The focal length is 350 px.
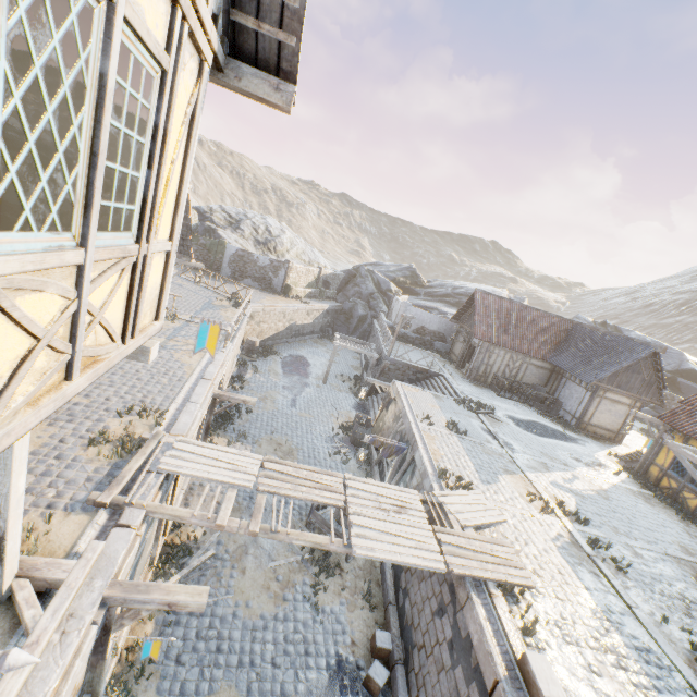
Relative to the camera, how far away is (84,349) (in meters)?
2.57

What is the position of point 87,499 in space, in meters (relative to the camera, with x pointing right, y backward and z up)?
(-4.63, -6.19, -2.68)

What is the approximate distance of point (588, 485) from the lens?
1388 cm

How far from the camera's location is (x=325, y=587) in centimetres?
961

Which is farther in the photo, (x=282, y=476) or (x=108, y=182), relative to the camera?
(x=282, y=476)

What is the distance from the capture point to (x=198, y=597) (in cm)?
525

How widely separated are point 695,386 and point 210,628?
39.8 meters

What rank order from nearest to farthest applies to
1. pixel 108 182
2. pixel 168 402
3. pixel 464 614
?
pixel 108 182, pixel 464 614, pixel 168 402

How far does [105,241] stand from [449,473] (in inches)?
426

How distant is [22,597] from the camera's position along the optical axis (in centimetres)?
449

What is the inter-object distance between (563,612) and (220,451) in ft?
27.2

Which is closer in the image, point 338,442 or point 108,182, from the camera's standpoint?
point 108,182

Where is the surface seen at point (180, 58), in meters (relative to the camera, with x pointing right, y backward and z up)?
(-1.37, -2.84, 2.37)

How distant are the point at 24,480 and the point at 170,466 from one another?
10.6ft

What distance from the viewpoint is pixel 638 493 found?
14.6 meters

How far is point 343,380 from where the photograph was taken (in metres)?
25.5

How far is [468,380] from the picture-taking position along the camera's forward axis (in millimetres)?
24078

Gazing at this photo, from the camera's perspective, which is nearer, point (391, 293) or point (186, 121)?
point (186, 121)

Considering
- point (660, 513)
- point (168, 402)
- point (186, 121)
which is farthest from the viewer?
point (660, 513)

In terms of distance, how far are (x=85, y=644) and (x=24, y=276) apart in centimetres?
517

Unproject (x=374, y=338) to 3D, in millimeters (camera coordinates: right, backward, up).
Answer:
(2357, -32094, 953)

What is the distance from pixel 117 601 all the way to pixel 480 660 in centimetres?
603

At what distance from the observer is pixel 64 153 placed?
1.86 meters
